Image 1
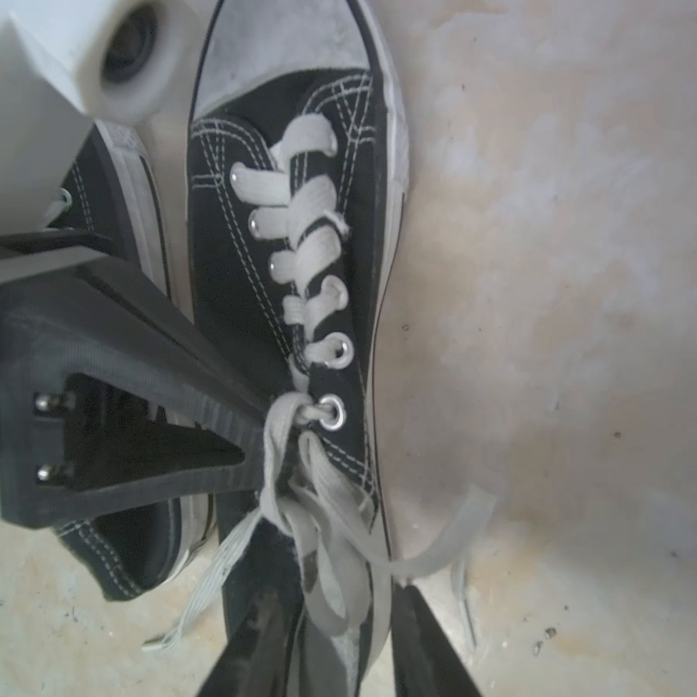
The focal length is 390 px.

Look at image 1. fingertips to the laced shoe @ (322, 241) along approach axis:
52 mm
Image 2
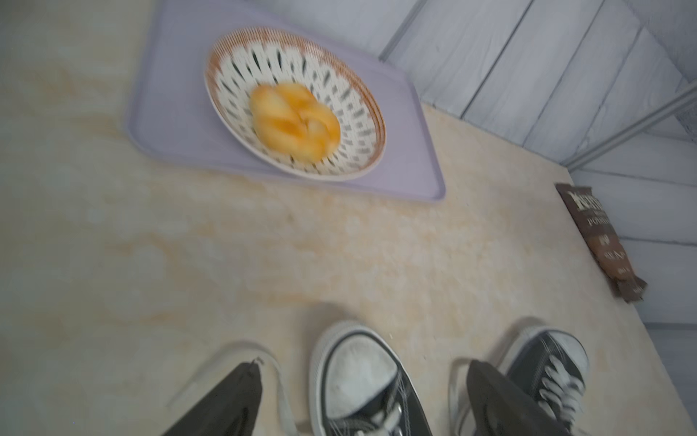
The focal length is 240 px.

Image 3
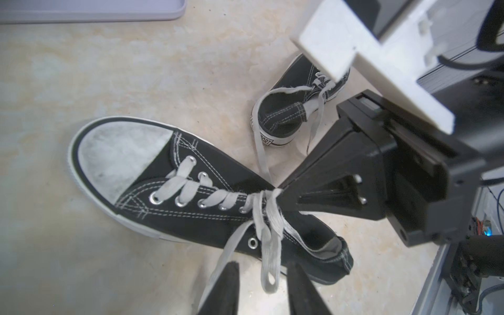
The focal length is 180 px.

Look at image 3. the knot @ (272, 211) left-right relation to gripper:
right
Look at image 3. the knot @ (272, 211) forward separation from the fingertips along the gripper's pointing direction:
46 mm
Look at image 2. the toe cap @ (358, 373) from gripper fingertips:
115 mm
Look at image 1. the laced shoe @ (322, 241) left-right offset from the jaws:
6 mm to the left
